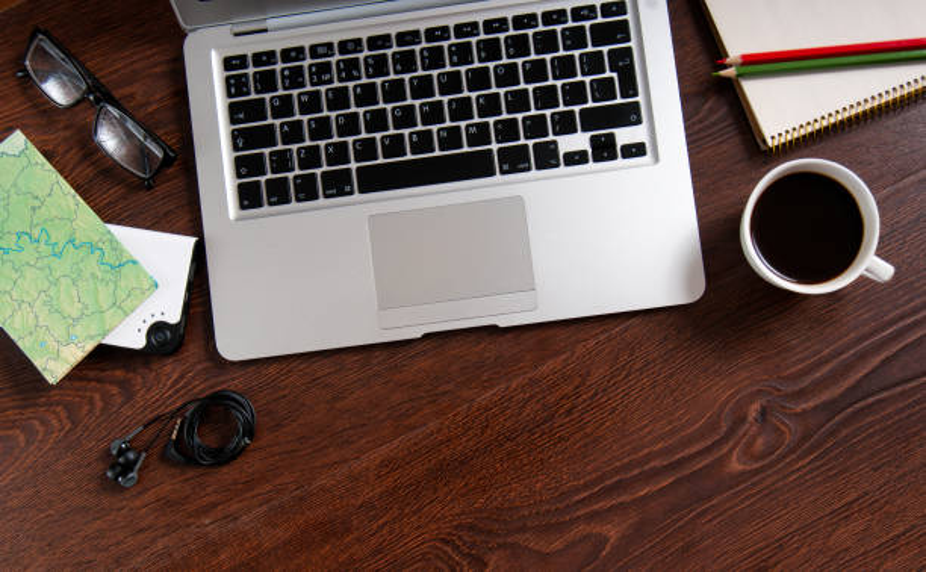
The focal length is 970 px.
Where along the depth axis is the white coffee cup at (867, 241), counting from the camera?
60.5 cm.

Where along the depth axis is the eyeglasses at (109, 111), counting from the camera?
68.1 cm.

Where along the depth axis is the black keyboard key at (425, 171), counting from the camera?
65.2 cm.

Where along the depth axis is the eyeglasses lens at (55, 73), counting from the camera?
68.2 cm.

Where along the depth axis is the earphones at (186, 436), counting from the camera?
66.3 cm.

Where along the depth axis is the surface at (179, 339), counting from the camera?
67.3 cm.

